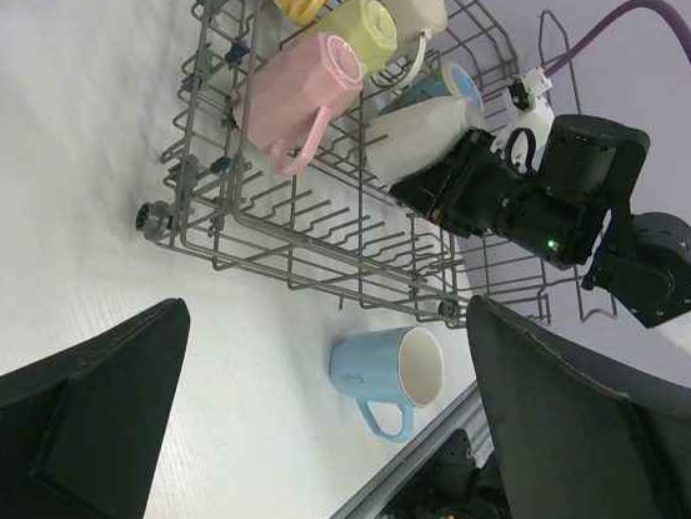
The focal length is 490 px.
Q1. From end to end, how long is the white mug near <409, 139>? Reply in plain English.
A1. I'd guess 5.0 inches.

Q2. what is distance of the yellow cup near <361, 20> to the camera
Reply in plain English.
A2. Somewhere near 18.8 inches.

Q3. distance the yellow cup near <361, 20> and the white mug near <409, 139>
Reply in plain English.
A3. I get 4.9 inches.

